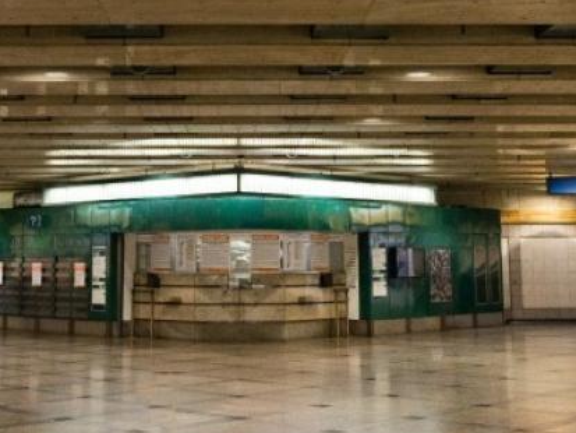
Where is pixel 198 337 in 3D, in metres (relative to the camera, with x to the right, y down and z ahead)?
(-2.09, 2.78, 21.06)

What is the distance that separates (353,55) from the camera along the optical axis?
8.75 meters

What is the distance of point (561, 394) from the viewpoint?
12110 mm

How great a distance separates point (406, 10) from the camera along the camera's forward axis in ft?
23.4

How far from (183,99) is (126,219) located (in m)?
11.0

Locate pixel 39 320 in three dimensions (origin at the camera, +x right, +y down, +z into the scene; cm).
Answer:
(-665, 276, 2391)

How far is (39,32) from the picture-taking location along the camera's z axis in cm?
811

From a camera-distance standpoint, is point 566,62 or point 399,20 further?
point 566,62

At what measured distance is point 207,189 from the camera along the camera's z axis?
20804 mm

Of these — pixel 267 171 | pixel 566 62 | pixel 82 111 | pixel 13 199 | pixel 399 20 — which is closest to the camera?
pixel 399 20

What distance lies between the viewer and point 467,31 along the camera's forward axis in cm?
839

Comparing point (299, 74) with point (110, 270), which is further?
point (110, 270)

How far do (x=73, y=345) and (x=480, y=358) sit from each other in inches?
342

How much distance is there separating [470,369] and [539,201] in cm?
1397

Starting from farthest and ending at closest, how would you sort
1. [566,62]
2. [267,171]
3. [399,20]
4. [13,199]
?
[13,199] → [267,171] → [566,62] → [399,20]

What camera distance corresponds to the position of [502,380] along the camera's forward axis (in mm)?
13674

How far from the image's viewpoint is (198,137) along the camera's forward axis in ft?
48.3

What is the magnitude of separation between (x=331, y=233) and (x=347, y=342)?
2853 mm

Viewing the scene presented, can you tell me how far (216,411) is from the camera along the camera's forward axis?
35.0 feet

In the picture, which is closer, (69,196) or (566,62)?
(566,62)

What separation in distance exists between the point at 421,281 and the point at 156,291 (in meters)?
7.17

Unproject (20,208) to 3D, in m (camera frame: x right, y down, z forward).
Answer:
(-7.40, -0.21, 24.42)

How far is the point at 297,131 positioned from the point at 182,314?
27.4 feet
